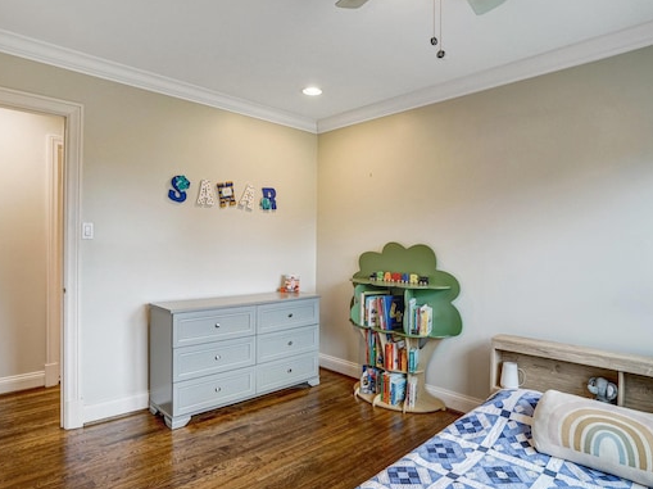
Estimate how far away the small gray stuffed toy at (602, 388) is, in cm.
236.3
